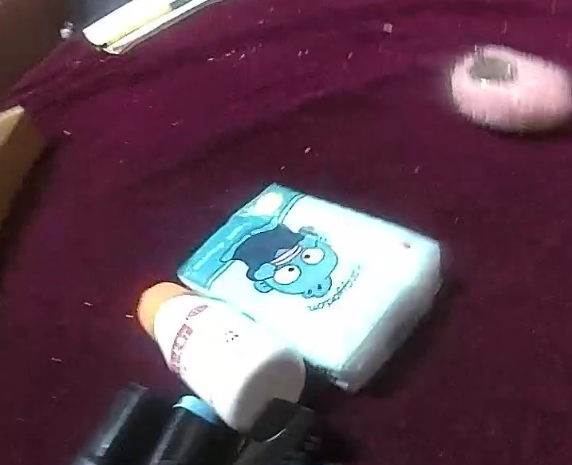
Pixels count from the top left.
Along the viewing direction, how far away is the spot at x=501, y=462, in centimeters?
11.0 cm
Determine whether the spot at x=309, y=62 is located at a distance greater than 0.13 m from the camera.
Yep
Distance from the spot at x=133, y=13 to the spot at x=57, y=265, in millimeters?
430 mm
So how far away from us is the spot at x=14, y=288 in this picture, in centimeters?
22.8 cm
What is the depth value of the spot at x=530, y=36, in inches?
10.8 in
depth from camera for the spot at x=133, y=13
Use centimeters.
54.1 cm
